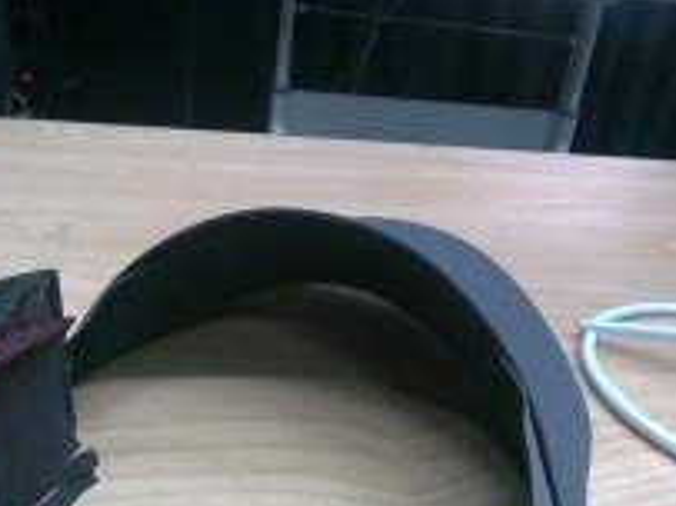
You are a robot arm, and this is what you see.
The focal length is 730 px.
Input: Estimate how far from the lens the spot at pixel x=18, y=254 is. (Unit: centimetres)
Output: Somewhere near 31.3 centimetres.
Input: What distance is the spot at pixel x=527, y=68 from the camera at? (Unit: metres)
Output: Its depth is about 2.106 metres.
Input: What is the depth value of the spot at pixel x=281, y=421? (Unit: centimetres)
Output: That's 22.6 centimetres.
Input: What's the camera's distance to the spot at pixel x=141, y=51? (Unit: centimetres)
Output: Approximately 169.7 centimetres.
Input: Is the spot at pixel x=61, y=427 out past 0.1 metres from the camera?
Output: no
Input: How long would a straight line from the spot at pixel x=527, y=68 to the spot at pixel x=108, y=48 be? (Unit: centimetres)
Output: Looks like 115.5 centimetres.
